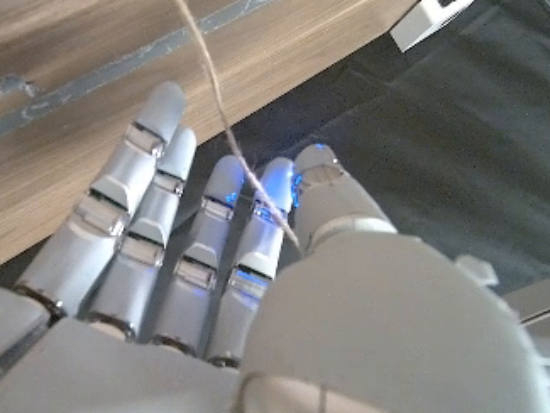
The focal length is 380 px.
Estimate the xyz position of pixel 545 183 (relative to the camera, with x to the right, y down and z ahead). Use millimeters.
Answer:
(474, -29, 816)

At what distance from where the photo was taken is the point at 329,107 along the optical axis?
2.263ft

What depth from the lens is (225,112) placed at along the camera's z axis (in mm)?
508

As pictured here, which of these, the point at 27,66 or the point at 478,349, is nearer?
the point at 478,349

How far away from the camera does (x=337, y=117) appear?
0.69 metres

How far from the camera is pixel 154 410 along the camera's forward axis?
6.0 centimetres

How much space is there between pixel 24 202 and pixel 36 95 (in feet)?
0.46

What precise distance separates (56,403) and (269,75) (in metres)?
0.50

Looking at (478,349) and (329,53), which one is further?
(329,53)

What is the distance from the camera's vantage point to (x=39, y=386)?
0.181ft

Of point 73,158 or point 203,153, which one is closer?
point 73,158

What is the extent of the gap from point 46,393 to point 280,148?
57.2 cm

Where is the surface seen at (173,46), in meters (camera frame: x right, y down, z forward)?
(-0.075, -0.106, 0.278)

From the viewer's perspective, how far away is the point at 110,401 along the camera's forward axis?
0.191 ft

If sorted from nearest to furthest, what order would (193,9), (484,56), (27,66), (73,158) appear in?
(27,66) → (193,9) → (73,158) → (484,56)

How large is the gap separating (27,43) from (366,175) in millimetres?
557

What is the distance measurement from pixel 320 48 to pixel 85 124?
384 millimetres

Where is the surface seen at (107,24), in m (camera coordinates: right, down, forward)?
(-0.093, -0.093, 0.206)

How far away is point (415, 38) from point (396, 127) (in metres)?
0.16

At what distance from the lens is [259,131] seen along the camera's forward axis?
610 mm

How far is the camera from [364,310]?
0.207 feet

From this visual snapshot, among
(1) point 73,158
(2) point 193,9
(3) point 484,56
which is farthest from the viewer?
(3) point 484,56

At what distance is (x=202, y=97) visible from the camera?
401 mm
